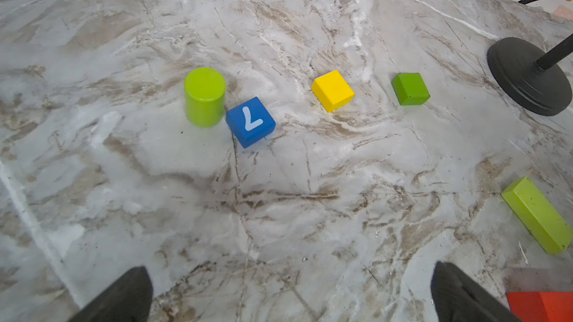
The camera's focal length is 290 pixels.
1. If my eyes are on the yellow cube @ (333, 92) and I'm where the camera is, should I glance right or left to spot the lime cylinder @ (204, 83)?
left
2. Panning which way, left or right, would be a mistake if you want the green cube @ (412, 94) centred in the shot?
left
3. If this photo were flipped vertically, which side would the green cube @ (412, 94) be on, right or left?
right
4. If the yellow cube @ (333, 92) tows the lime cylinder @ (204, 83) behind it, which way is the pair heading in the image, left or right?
right
